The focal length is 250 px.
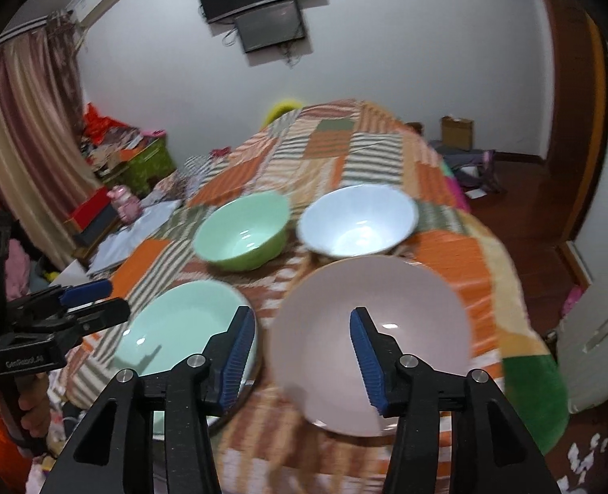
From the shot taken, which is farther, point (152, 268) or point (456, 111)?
point (456, 111)

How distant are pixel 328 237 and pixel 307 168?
0.266 m

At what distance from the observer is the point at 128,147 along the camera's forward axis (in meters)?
1.426

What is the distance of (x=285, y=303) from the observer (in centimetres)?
20.8

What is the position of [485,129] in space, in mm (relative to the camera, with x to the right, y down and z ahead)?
(1352, -883, 1322)

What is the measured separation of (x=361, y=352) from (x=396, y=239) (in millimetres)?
203

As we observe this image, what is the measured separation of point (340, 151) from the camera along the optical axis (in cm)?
54.8

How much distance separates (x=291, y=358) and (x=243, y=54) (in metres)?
1.712

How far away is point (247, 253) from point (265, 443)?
19.7 centimetres

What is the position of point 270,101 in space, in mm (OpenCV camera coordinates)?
(-221, -970, 1439)

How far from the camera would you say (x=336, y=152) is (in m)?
0.548

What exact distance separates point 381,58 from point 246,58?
84.7 cm

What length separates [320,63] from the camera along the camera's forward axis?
1232mm

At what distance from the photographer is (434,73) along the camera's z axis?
114.8 cm

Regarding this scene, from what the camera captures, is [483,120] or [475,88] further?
[483,120]

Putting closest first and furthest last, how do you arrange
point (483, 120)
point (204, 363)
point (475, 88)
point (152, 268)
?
1. point (204, 363)
2. point (152, 268)
3. point (475, 88)
4. point (483, 120)

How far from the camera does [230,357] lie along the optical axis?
3.00 inches

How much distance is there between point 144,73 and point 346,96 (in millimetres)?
1504

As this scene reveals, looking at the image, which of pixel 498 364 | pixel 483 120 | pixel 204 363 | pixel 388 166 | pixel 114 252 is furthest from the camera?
pixel 483 120

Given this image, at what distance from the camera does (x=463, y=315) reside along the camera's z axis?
0.158m

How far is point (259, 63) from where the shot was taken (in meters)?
1.249

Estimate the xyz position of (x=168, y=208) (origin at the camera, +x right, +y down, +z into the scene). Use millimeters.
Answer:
(-570, -166, 931)

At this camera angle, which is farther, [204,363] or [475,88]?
[475,88]
